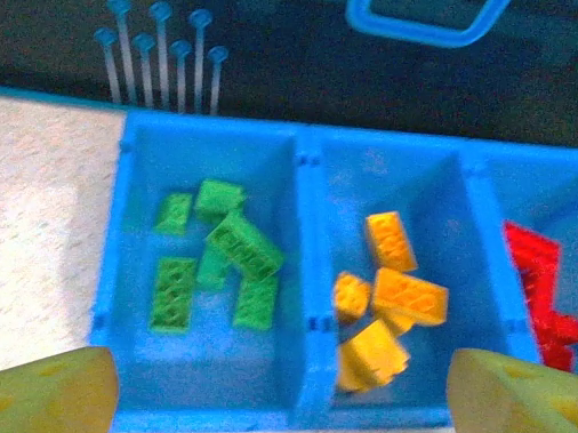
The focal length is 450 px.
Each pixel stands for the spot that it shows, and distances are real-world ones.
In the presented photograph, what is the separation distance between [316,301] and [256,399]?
0.125 metres

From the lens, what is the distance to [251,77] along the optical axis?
46.8 cm

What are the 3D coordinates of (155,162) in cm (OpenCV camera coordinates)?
(-12.2, -4.9, 40.4)

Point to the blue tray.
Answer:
(117, 267)

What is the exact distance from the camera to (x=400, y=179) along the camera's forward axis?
44.6cm

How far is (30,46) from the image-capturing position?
438mm

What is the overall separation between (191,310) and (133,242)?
0.286ft

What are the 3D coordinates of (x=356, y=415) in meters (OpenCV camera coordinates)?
(0.052, 0.152, 0.342)

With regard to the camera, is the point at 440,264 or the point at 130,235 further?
the point at 440,264

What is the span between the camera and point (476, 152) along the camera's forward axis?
0.409 m

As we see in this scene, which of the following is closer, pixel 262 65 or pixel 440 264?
pixel 440 264

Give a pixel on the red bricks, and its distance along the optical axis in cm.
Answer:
(537, 279), 44.9 cm

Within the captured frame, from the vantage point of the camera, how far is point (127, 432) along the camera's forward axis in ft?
1.014

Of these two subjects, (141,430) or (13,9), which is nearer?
(141,430)

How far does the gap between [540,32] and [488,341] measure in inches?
11.14

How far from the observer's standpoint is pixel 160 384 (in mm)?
373

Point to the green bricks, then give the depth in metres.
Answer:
(217, 262), 0.396 metres

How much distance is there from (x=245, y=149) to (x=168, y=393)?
0.715 ft

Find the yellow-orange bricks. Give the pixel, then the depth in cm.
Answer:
(394, 296), 39.1 cm

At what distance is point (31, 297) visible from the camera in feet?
1.261

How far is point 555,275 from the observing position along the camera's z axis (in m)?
0.456
